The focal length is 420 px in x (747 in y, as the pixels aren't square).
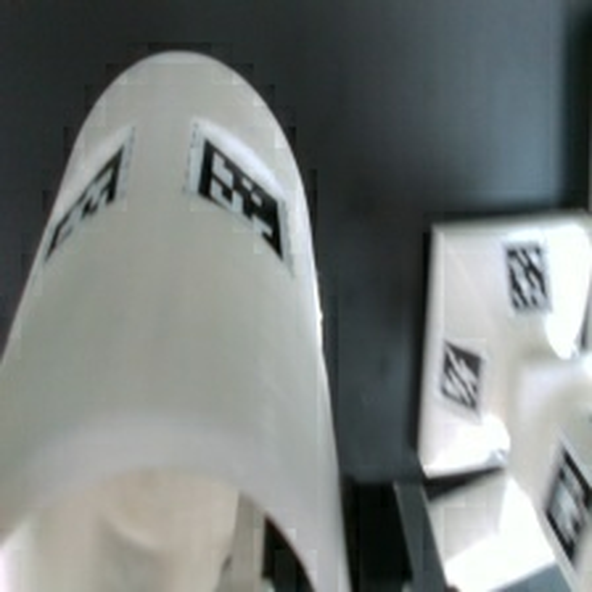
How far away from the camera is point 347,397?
9.63 inches

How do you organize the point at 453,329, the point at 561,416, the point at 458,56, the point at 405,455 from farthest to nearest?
1. the point at 405,455
2. the point at 453,329
3. the point at 458,56
4. the point at 561,416

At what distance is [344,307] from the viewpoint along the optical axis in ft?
0.76

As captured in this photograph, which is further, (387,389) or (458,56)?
(387,389)

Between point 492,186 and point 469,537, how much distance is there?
4.63 inches

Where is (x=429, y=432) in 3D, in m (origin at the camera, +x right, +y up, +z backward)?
(0.077, -0.047, -0.249)

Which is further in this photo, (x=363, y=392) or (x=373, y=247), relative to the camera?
(x=363, y=392)

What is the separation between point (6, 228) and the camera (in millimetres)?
203

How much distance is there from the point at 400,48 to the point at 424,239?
0.06 metres

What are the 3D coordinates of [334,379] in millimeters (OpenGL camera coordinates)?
(20, -29, -241)

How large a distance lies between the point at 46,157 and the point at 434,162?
191 millimetres

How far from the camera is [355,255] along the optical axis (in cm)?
22.4

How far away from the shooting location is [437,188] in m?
0.22

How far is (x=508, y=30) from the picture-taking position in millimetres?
206

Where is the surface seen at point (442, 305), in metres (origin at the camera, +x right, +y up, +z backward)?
(0.077, -0.004, -0.227)

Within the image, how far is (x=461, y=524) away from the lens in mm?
256

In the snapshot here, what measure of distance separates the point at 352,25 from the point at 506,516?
0.18 metres

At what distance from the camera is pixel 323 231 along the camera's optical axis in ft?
0.72

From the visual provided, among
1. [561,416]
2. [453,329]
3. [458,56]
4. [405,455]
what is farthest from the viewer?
[405,455]

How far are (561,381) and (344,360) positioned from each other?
10.5 centimetres

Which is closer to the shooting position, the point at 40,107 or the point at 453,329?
the point at 40,107

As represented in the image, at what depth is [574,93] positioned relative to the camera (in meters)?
0.22

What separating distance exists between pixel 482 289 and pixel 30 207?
22.7 cm
